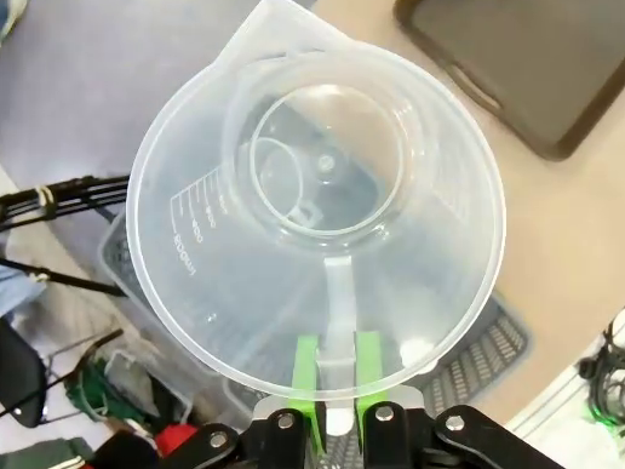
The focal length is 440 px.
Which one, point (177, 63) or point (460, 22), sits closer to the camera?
point (460, 22)

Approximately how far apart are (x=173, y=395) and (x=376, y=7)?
1544 mm

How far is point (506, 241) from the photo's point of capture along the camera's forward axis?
0.534 metres

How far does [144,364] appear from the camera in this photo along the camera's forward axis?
1600 mm

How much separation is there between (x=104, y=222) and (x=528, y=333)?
65.72 inches

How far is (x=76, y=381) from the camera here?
5.344 ft

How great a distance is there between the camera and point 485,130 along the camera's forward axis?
0.519 metres

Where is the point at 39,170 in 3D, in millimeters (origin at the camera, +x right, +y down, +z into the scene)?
(-1263, -304, 1753)

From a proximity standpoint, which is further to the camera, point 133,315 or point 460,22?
point 133,315

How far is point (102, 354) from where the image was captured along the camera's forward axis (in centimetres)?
169.1

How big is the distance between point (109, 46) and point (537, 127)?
5.542ft

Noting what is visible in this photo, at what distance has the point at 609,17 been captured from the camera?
0.447 m

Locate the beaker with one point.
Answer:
(316, 206)

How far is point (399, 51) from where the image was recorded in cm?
52.5

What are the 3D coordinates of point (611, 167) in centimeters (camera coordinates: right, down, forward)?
(39.7, -9.0, 48.6)

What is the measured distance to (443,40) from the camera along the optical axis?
507 millimetres

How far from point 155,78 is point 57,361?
4.612ft

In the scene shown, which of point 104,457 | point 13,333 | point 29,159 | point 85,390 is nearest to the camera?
point 104,457
